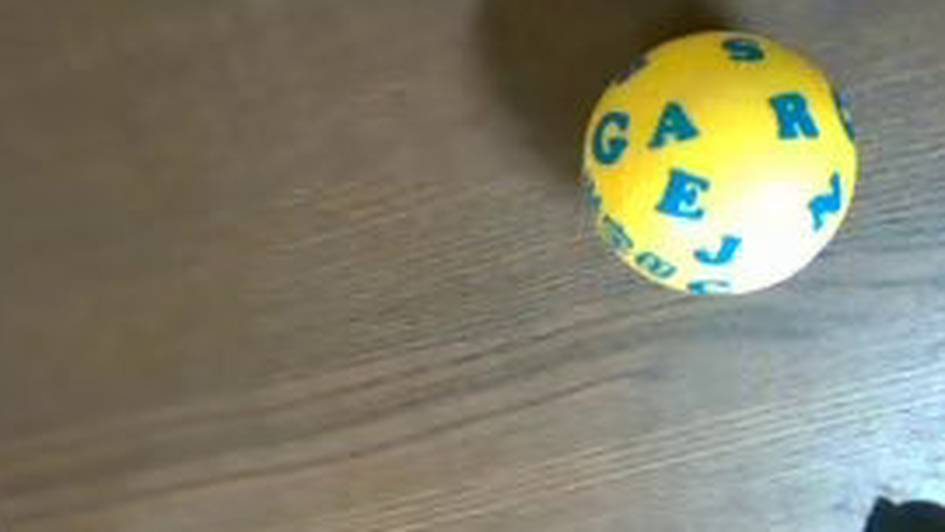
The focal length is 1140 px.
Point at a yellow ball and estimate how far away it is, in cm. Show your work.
Pixel: (719, 138)
Endpoints: (586, 162), (855, 162)
Span in pixels = 855 - 586 = 269 px
Real span: about 6.2 cm
Depth = focal length * real span / span in pixels = 1140 * 6.2 / 269 = 26.3 cm
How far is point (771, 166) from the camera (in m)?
0.258
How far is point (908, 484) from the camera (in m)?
0.334
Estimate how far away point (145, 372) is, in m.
0.345
